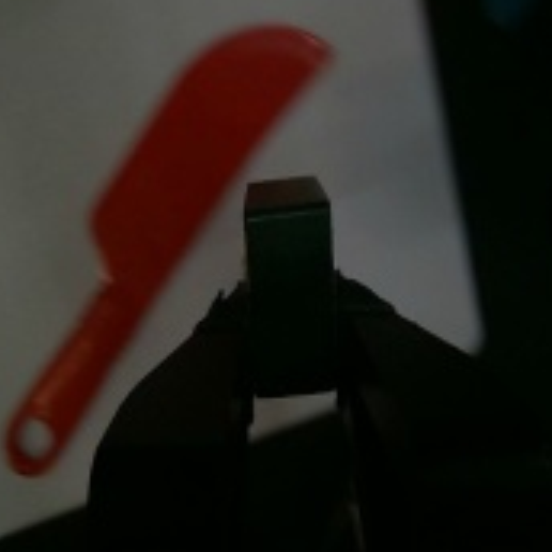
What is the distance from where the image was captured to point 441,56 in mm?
201

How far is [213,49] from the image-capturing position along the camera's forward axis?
0.197 m

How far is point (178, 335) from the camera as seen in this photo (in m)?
0.222

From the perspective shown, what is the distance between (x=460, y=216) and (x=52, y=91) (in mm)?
174

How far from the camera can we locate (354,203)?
0.695ft

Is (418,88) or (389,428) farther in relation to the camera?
(418,88)

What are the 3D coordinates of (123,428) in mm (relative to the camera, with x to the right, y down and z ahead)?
(-23, 18, 77)

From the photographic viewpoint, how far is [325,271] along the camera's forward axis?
0.111 metres

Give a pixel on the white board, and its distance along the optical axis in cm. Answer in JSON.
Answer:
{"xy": [78, 59], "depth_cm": 19.7}

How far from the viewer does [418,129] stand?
0.206 m

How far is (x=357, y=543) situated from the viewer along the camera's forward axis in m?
0.244

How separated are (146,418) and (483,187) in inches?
7.02

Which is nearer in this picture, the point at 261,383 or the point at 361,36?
the point at 261,383

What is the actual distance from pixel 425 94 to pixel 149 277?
0.129m

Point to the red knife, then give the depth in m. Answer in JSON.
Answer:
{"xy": [174, 235], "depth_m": 0.212}

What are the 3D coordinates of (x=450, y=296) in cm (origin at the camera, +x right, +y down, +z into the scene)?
(7.7, 0.7, 22.2)

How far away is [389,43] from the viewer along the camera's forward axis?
0.652 ft

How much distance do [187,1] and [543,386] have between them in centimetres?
20.2

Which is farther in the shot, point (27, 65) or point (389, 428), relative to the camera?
point (27, 65)
